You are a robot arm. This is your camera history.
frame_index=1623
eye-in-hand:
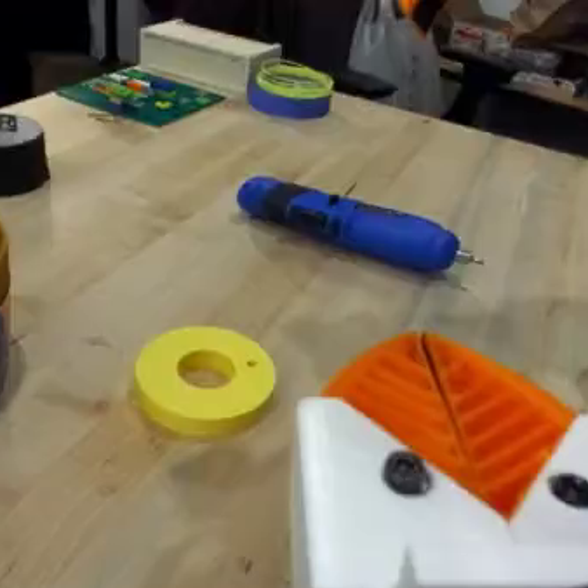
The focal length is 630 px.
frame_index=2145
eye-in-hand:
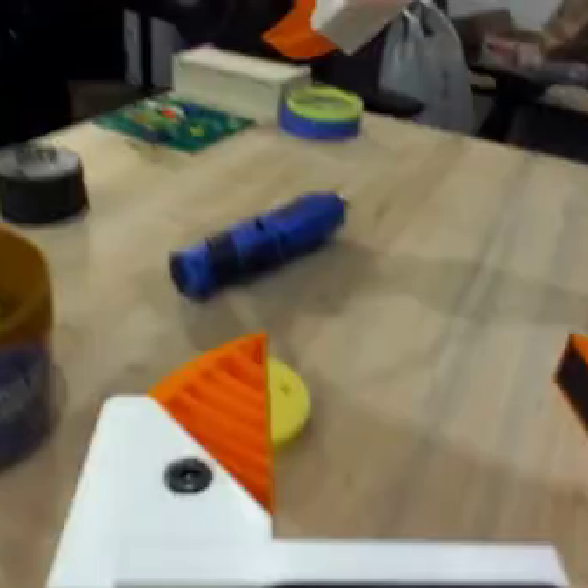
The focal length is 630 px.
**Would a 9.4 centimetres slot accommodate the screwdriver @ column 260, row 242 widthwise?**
Yes.

